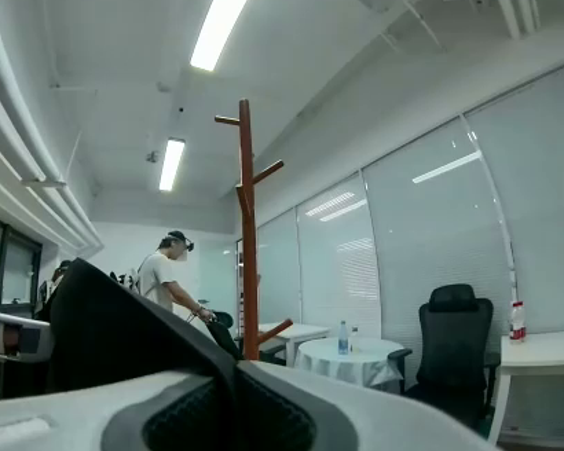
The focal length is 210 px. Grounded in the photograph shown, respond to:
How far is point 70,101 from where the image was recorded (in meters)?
1.56

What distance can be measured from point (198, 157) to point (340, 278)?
9.605ft

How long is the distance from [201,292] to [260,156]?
9.945ft

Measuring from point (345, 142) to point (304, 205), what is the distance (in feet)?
3.27

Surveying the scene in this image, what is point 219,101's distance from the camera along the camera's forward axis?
7.966ft

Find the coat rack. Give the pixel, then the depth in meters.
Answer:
[248, 231], 0.494 meters

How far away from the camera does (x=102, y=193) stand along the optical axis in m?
3.25

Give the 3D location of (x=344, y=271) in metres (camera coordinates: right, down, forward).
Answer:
(0.703, 0.492, 2.292)

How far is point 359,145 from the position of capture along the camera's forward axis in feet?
7.95

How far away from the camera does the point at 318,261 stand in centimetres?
263.9

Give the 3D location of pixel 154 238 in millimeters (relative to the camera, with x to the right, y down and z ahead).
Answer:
(-2554, 203, 3680)

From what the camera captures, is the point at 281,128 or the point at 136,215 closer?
the point at 281,128

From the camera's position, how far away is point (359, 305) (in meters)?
2.05

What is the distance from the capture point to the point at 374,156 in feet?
7.36

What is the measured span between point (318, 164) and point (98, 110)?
300.2cm

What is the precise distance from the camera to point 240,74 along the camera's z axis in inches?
84.75

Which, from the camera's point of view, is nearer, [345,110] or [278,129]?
[345,110]

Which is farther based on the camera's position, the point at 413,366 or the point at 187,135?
the point at 187,135
